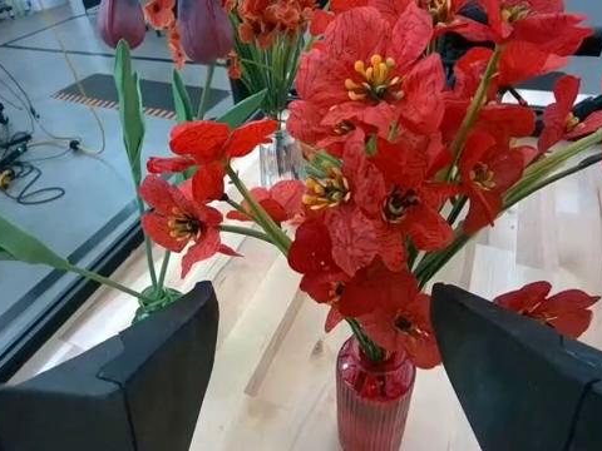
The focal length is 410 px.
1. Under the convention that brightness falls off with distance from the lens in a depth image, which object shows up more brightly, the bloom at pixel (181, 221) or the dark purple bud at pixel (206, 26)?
The bloom
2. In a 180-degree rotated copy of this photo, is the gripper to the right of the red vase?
Yes
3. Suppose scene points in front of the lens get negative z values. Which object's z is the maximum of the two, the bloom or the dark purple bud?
The bloom
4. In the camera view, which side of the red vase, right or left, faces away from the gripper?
Right
